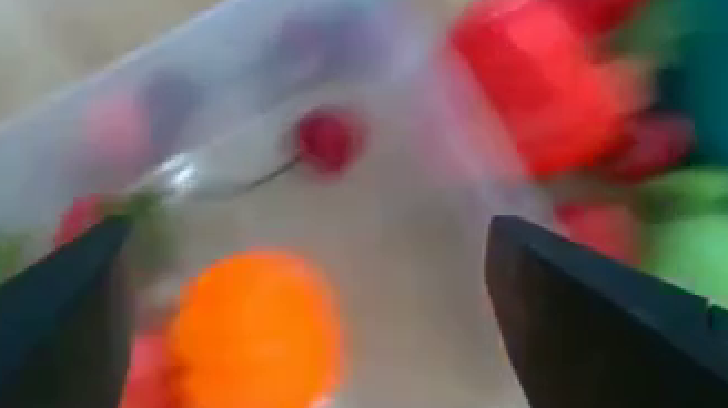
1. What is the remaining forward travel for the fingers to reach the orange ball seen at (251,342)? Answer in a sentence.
Only counting the approach direction, the orange ball seen at (251,342) is forward of the fingertip plane by 6.4 cm.
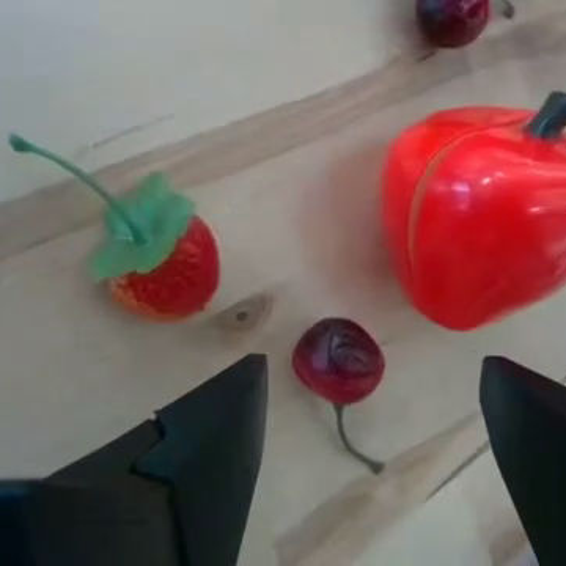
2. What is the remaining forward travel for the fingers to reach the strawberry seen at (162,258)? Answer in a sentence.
Only counting the approach direction, the strawberry seen at (162,258) is forward of the fingertip plane by 1.0 cm.
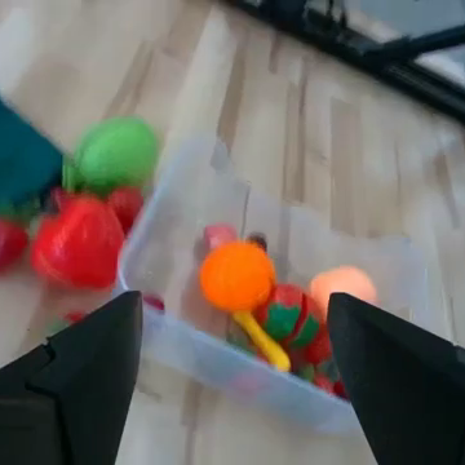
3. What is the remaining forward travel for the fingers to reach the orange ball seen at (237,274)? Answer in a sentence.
Only counting the approach direction, the orange ball seen at (237,274) is forward of the fingertip plane by 15.8 cm.
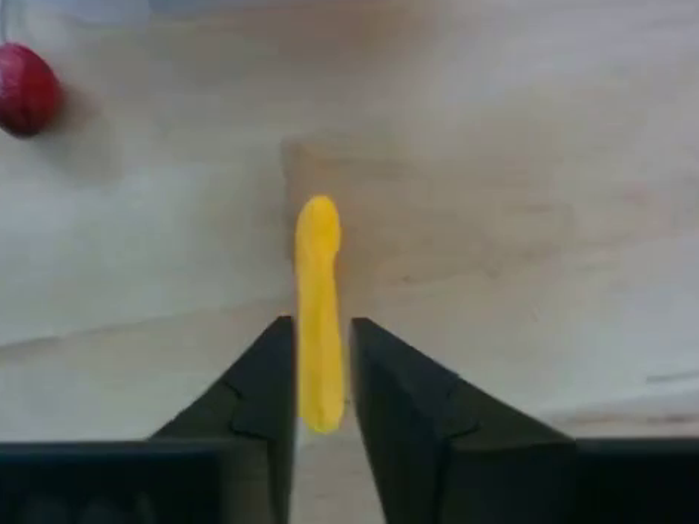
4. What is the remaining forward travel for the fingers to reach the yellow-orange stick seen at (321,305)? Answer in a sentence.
Only counting the approach direction, the yellow-orange stick seen at (321,305) is forward of the fingertip plane by 2.4 cm.
